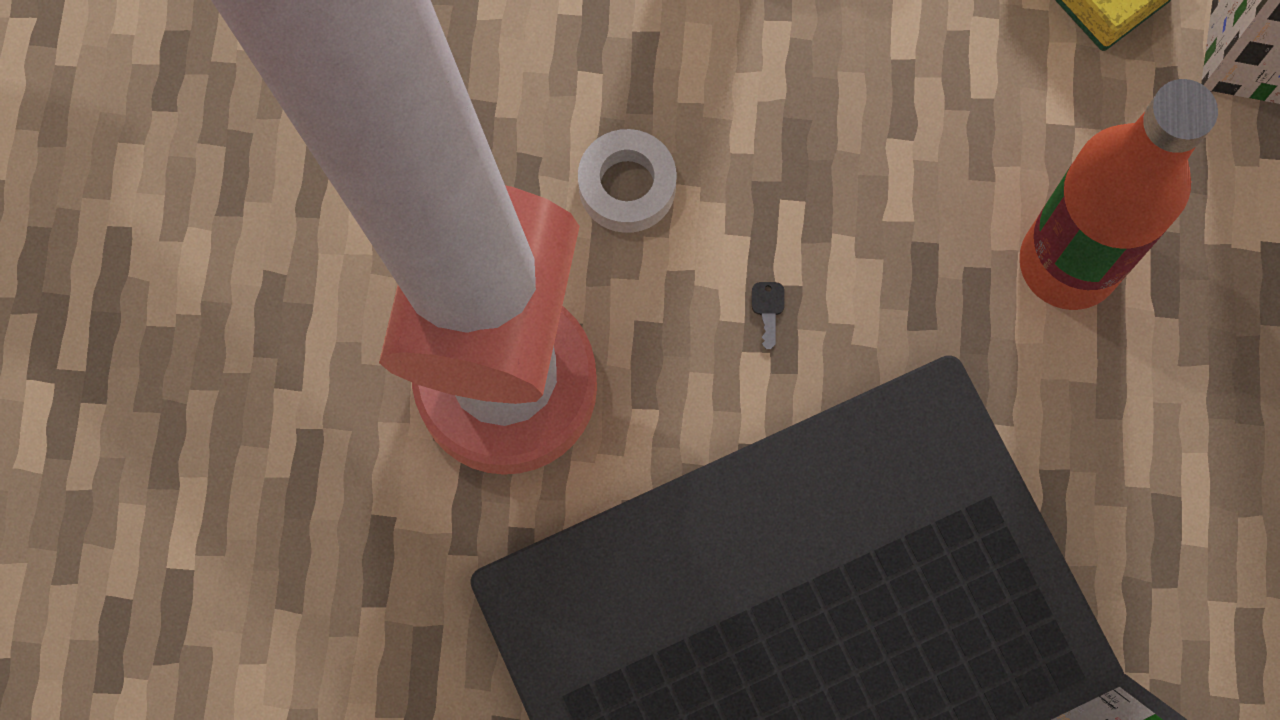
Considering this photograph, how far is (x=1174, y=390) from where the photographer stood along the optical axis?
3.432 ft

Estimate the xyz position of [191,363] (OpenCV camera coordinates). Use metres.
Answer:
(-0.259, 0.002, 1.049)

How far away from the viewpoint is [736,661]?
99.5 centimetres

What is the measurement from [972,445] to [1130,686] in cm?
15.6

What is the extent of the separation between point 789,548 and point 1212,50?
0.393 m

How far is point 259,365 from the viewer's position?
1049 mm

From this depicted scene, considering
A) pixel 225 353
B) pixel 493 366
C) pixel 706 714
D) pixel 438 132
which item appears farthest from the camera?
pixel 225 353

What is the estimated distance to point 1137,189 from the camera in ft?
2.943

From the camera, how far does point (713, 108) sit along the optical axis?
3.574 feet

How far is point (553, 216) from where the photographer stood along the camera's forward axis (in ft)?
2.778

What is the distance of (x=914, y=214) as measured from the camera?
1073 mm

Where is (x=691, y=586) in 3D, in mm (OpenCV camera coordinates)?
(28, 125, 1005)

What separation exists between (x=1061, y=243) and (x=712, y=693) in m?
0.308

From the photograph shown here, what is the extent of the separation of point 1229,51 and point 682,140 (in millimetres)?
318

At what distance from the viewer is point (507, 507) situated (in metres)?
1.028

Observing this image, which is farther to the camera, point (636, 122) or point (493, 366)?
point (636, 122)

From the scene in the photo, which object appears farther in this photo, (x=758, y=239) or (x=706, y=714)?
(x=758, y=239)

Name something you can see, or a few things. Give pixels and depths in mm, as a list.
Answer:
- bottle (1117, 199): 908 mm
